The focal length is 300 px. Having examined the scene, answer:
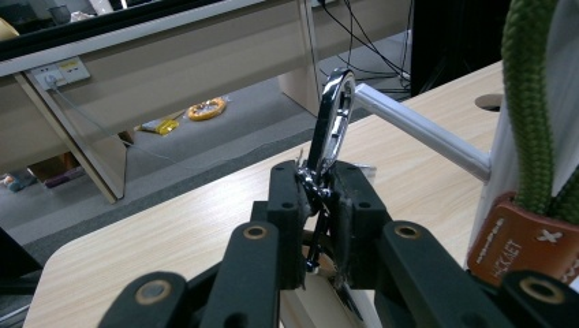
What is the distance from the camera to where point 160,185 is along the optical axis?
150.9cm

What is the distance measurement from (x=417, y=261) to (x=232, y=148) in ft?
5.391

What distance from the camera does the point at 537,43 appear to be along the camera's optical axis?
61mm

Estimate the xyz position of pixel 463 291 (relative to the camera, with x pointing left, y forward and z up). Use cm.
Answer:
(-3.1, 5.2, -2.3)

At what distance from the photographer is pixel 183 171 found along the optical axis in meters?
1.575

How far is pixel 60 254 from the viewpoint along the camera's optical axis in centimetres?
30.6

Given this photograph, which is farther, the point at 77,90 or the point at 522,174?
the point at 77,90

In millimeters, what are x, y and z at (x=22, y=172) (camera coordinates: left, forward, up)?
(1660, 1827, -53)

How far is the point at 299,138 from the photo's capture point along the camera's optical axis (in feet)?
5.277

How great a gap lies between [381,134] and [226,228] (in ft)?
0.713

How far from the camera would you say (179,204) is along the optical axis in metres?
0.334

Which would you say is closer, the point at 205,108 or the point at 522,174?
the point at 522,174

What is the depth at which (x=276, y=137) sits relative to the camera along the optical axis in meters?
1.662

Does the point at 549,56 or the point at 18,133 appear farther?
the point at 18,133

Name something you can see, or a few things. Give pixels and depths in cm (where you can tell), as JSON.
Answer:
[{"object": "brown leather tag", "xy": [519, 245], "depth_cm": 7.9}, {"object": "shiny metal carabiner clip", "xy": [331, 119]}, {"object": "green cord", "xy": [530, 103]}, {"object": "thin white peg", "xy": [419, 129], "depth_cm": 9.6}]

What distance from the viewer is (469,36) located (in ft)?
3.894

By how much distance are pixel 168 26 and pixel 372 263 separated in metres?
1.332

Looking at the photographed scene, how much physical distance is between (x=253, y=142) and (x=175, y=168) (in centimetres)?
44.4
